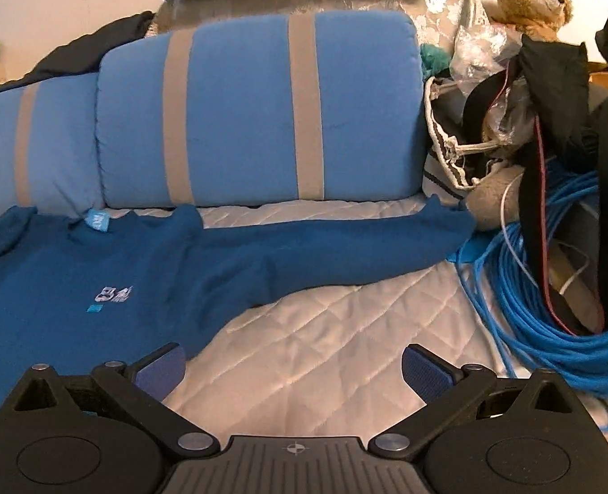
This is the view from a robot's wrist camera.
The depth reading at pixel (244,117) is 49.2 cm.
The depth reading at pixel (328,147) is 49.8 cm.
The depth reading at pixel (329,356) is 29.1 cm.
